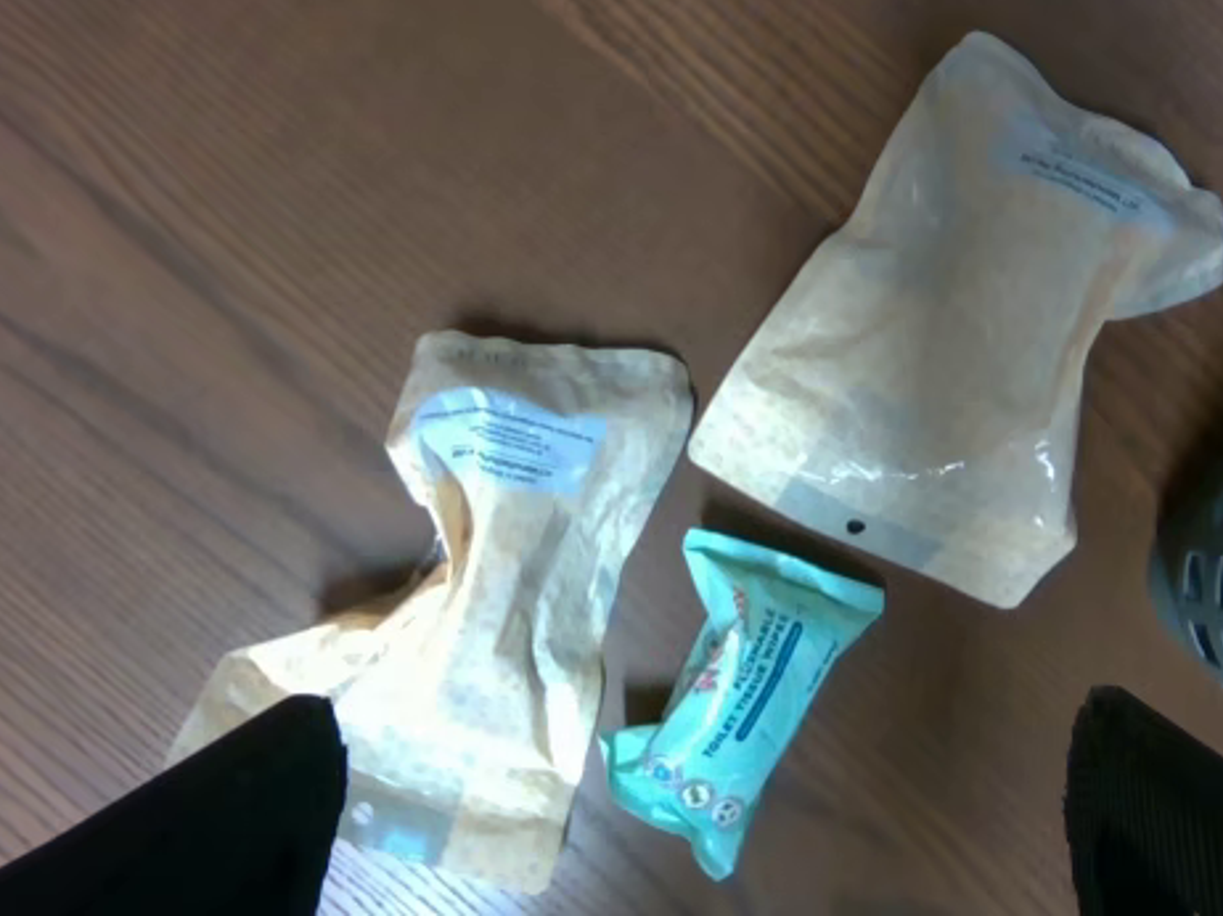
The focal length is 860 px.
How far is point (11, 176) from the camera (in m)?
0.368
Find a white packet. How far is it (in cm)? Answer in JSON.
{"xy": [1033, 229], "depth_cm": 32.5}
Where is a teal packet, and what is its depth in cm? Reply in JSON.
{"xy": [692, 761], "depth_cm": 32.4}
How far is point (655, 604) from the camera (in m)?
0.367
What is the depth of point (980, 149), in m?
0.338
